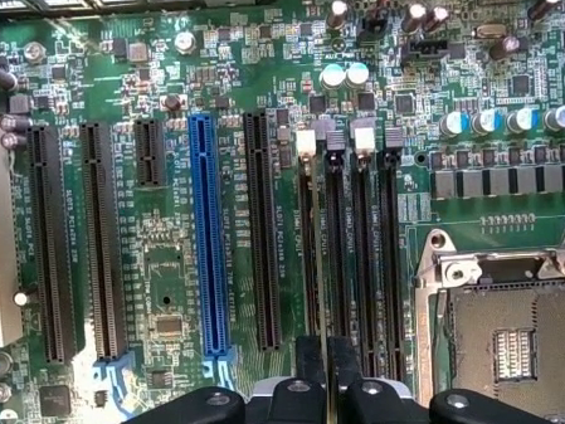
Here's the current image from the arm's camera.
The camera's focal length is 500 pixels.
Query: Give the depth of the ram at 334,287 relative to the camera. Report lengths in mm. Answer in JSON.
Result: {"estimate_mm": 193}
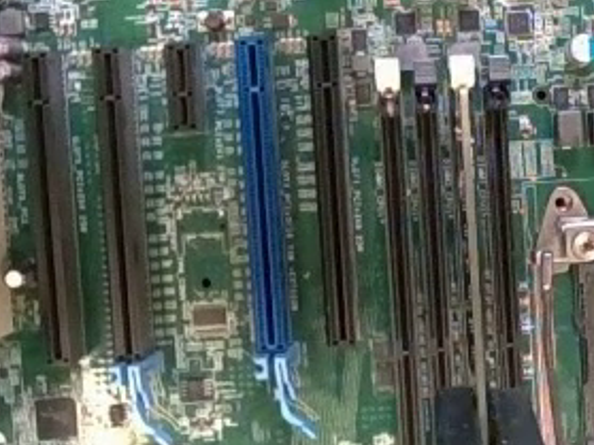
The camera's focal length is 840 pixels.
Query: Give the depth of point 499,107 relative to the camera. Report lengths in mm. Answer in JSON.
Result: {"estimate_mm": 233}
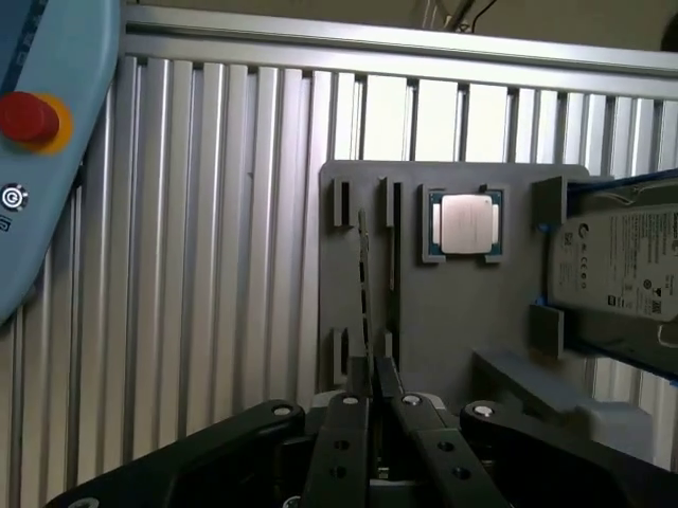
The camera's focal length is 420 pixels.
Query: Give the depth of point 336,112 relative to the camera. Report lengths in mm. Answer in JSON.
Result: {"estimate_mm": 308}
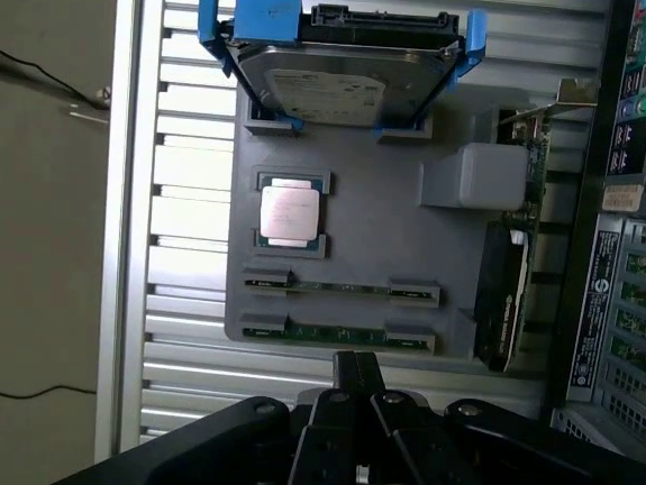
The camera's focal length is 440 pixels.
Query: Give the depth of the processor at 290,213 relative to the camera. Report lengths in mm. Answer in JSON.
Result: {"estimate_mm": 323}
